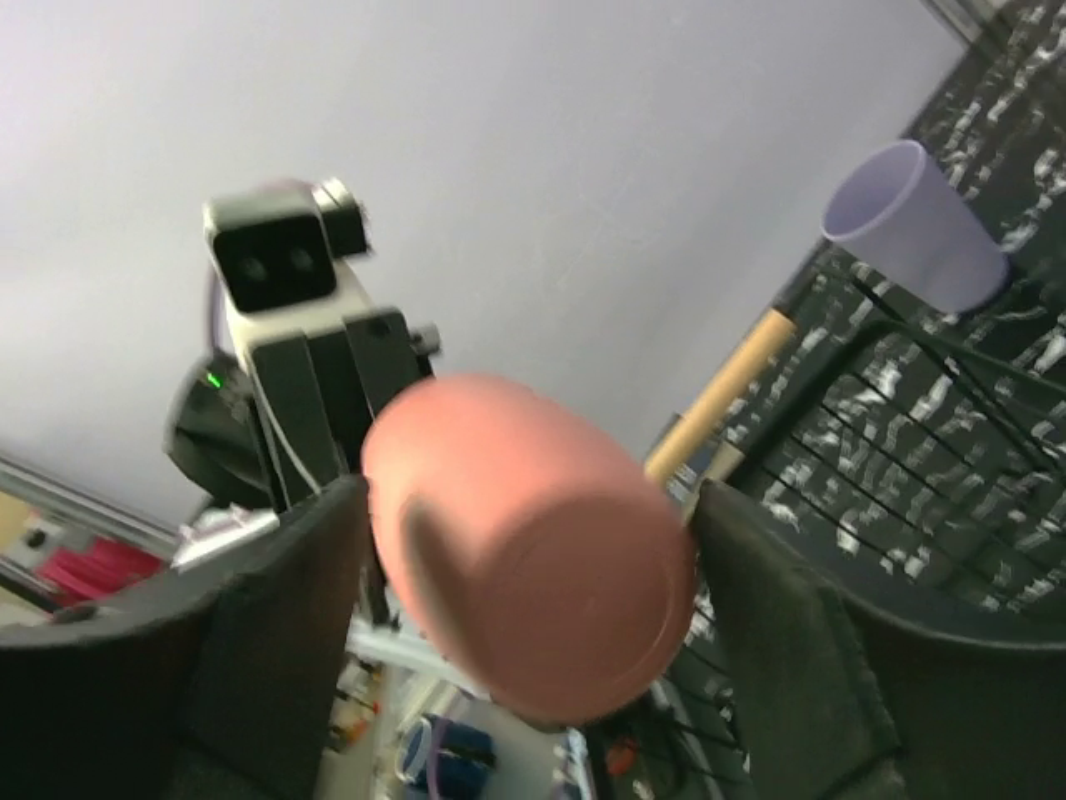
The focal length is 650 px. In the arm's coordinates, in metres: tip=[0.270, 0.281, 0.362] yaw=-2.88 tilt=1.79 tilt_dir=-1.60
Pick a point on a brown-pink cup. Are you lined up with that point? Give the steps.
Brown-pink cup: at (538, 559)
Where the gripper would land, going straight down: (531, 492)
Gap right in the picture ≈ 0.004 m
Gap up in the picture ≈ -0.026 m
Picture right, in the arm's axes = (cos(yaw), sin(yaw)) = (cos(-2.88), sin(-2.88)) = (-0.966, -0.259)
Picture up, in the arm's axes = (-sin(yaw), cos(yaw)) = (0.259, -0.966)
Move = gap right × picture right + gap up × picture up = 0.004 × (-0.966, -0.259) + (-0.026) × (0.259, -0.966) = (-0.011, 0.024) m
New position = tip + move = (0.270, 0.281) + (-0.011, 0.024) = (0.259, 0.305) m
Length of the move = √((-0.011)² + 0.024²) = 0.026 m
Lined up (within 0.02 m)? 0.026 ≥ 0.02, so no
